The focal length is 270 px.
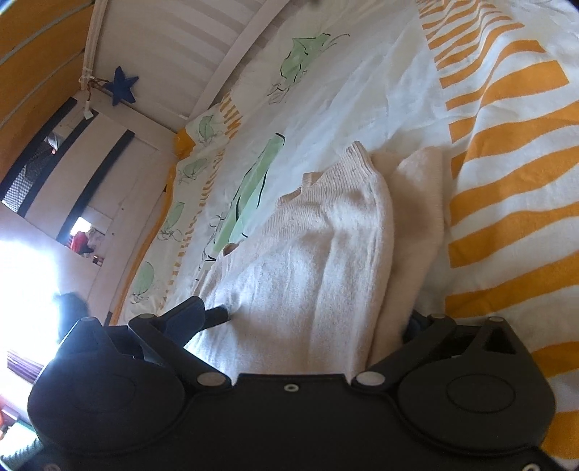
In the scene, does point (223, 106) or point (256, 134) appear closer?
point (256, 134)

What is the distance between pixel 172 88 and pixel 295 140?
1.165m

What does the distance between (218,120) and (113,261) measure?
794mm

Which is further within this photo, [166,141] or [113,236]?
[166,141]

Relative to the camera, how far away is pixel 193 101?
3.873 feet

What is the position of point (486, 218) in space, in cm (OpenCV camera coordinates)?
(8.8, -0.9, 9.9)

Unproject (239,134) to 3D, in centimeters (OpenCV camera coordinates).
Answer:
(-18.7, -35.9, 86.6)

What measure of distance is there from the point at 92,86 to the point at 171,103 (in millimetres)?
531

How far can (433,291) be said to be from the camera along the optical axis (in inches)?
4.31

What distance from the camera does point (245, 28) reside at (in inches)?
30.90

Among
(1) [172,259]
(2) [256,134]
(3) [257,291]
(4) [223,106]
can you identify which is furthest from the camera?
(4) [223,106]

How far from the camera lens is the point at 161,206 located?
123.4cm

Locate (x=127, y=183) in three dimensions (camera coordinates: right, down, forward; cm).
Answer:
(-84.5, -28.5, 116.9)

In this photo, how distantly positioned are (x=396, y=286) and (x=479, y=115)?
0.361 ft

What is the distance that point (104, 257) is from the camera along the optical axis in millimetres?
1022

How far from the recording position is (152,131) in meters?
1.295

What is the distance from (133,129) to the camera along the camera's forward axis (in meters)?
1.227

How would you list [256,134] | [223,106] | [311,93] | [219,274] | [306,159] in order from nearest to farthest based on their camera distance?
[306,159]
[219,274]
[311,93]
[256,134]
[223,106]

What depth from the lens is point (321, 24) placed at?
2.050 ft

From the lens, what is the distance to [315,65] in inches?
20.20

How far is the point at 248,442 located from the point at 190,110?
1487 mm

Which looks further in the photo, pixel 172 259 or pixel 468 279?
pixel 172 259

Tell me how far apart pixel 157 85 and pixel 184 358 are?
4.925 ft
